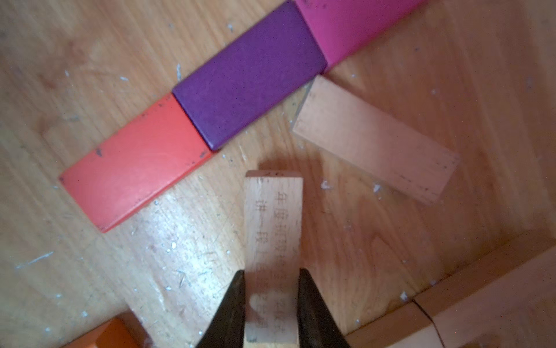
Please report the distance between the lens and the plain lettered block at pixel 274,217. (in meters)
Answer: ~0.081 m.
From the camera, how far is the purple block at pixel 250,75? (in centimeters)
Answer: ~8.0 cm.
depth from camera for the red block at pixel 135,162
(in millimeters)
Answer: ~84 mm.
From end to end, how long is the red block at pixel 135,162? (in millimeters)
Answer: ~61 mm.
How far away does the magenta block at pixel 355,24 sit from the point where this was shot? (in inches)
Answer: ~3.1 in.
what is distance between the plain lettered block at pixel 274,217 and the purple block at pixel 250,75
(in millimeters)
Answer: ~55 mm.
